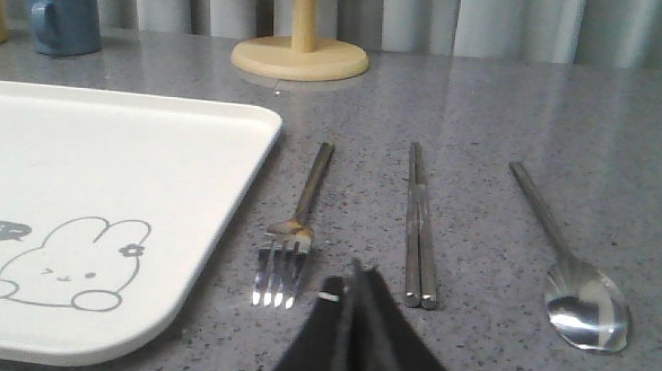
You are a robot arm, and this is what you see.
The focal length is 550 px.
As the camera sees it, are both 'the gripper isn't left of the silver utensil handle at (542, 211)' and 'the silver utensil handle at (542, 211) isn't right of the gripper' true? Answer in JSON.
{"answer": "no"}
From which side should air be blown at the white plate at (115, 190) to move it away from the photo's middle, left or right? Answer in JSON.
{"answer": "right"}
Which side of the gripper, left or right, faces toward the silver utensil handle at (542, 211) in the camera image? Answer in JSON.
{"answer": "right"}
